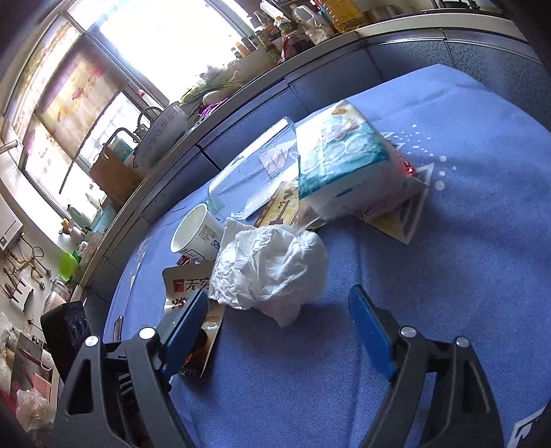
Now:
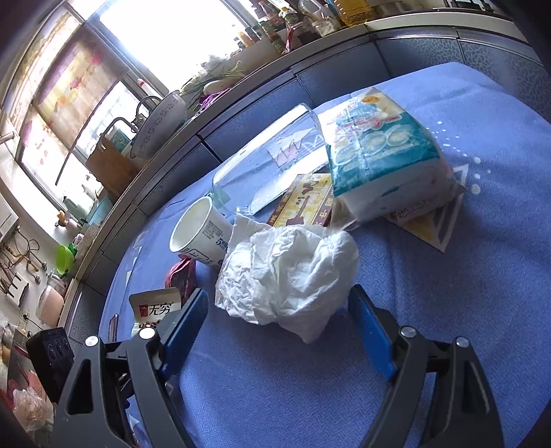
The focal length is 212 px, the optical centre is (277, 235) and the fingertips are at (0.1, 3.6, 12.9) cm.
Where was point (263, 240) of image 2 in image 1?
[247, 237]
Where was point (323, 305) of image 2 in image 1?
[292, 291]
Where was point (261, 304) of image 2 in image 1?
[242, 290]
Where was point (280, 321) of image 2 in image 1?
[259, 306]
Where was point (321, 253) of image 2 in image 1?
[293, 248]
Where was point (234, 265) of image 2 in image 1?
[224, 261]
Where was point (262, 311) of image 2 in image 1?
[243, 296]
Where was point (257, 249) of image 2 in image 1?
[240, 245]
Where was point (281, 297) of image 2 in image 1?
[260, 285]
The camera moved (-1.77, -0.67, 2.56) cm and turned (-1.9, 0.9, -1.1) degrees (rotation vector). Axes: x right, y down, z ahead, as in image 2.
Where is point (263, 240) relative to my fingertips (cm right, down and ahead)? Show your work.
Match in image 1: (247, 237)
Lens distortion: too large to triangulate
Depth by eye ≈ 14.1 cm
Right of the camera = (x − centre x) × depth ÷ focal length = (263 − 277) × 14.1 ÷ 212 = -0.9 cm
Down from the camera = (y − centre y) × depth ÷ focal length = (240 − 235) × 14.1 ÷ 212 = 0.3 cm
Offset = (right, down, depth) − fingertips = (-0.9, 0.3, 14.1) − (0.1, 3.6, 12.9) = (-1.0, -3.3, 1.2) cm
Would the fingertips close on that exact spot? no
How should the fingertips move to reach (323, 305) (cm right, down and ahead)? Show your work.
Match in image 1: (292, 291)
Lens distortion: small
Corrected for the turn = (292, 291) rotated by (1.9, -0.9, 1.1) degrees = (288, 284)
Disparity in x = 288 − 323 = -35 px
Pixels from centre = 288 − 277 = 11 px
Depth = (focal length × move right − pixels from centre × move ahead) ÷ disparity = (212 × (-1.77) − 11 × 2.56) ÷ (-35) = (-375.24 − 28.16) ÷ (-35) = -403.4 ÷ (-35) = 11.5 cm
Right of the camera ≈ 2.6 cm
Down from the camera ≈ 4.0 cm
Offset = (right, down, depth) − fingertips = (2.6, 4.0, 11.5) − (0.1, 3.6, 12.9) = (2.5, 0.4, -1.4) cm
Would the fingertips close on that exact spot? maybe
